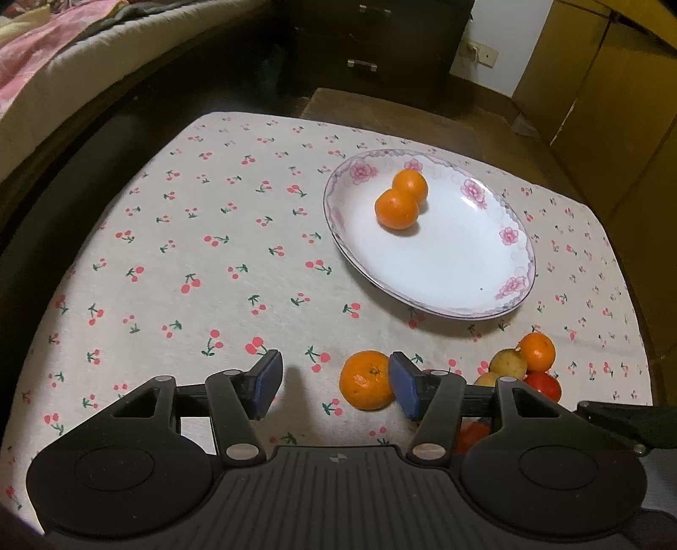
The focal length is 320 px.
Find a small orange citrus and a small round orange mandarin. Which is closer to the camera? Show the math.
Small orange citrus: at (363, 380), depth ≈ 16.7 cm
Small round orange mandarin: at (396, 209), depth ≈ 24.2 cm
Compare the depths: 16.7 < 24.2
Closer to the camera: small orange citrus
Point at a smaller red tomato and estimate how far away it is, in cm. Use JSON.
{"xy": [551, 383], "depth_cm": 18.4}
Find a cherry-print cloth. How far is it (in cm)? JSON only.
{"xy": [212, 262], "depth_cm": 22.0}
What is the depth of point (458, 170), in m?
0.293
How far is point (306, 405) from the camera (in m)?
0.179
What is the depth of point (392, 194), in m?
0.243
